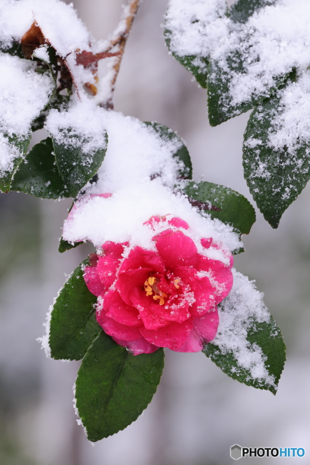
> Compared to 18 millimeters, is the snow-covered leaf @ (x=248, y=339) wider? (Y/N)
Y
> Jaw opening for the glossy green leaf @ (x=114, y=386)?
I'd estimate 3.5 centimeters.
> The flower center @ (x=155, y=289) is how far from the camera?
The flower center @ (x=155, y=289) sits about 24.3 centimeters away.
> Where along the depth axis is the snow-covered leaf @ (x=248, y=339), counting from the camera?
Maybe 25.9 centimeters.
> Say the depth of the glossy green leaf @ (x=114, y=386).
25.4 centimeters or so.
